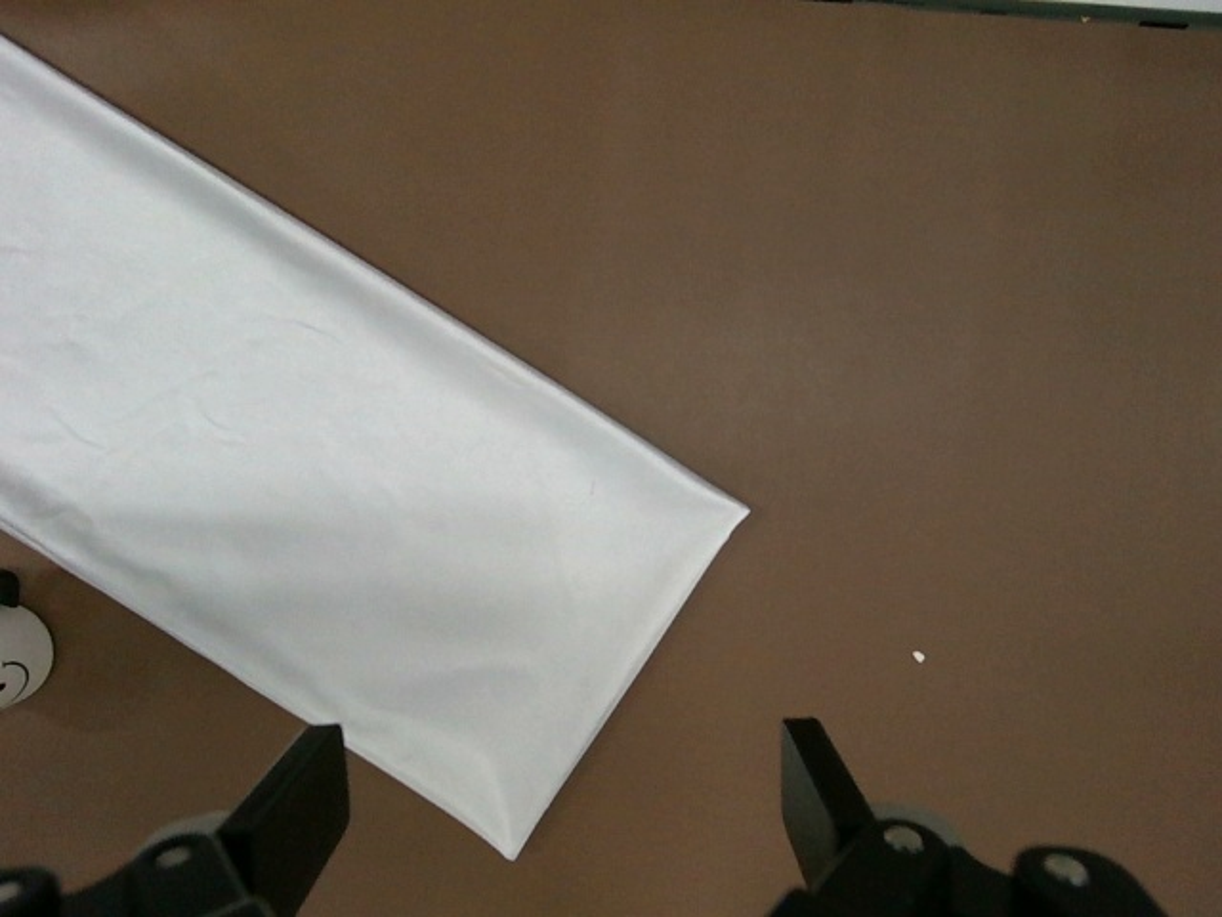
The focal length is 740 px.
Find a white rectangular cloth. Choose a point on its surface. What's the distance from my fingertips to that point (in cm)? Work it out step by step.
Where the fingertips would meet: pixel (566, 730), depth ~ 16.4 cm
White rectangular cloth: pixel (256, 440), depth ~ 61.2 cm
Forward = object depth - fingertip depth = 61.2 - 16.4 = 44.8 cm
Right of the fingertips ~ -28.7 cm
Down from the fingertips ~ -7.7 cm
Straight-line distance = sqrt(forward**2 + right**2 + down**2) = sqrt(44.8**2 + (-28.7)**2 + (-7.7)**2) = 53.8 cm
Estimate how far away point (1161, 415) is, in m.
0.599
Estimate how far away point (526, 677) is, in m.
0.612
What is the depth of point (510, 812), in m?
0.611
